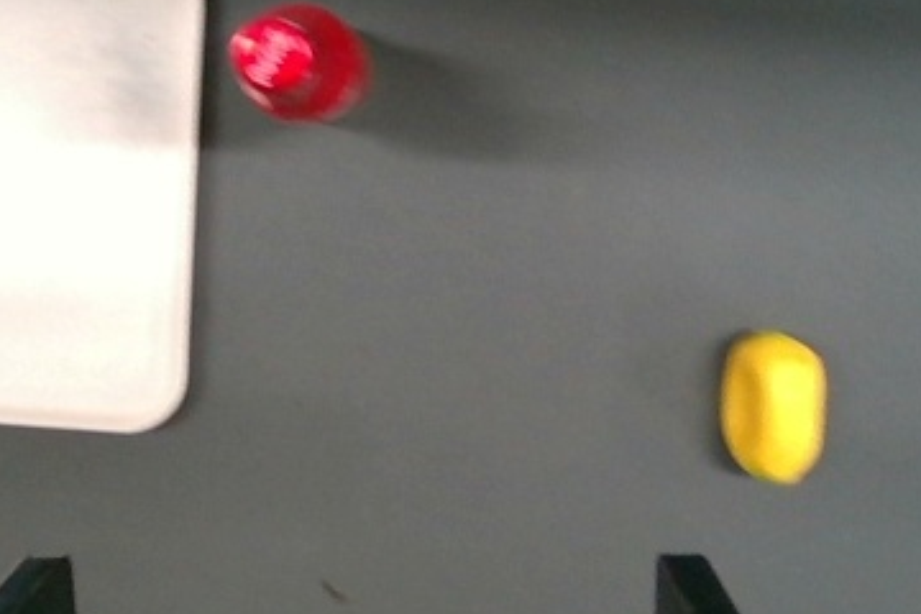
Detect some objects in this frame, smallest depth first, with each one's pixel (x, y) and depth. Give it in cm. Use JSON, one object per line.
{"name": "red bottle", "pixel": [300, 62], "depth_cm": 35.5}
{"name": "yellow plastic object", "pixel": [773, 387], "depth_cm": 51.3}

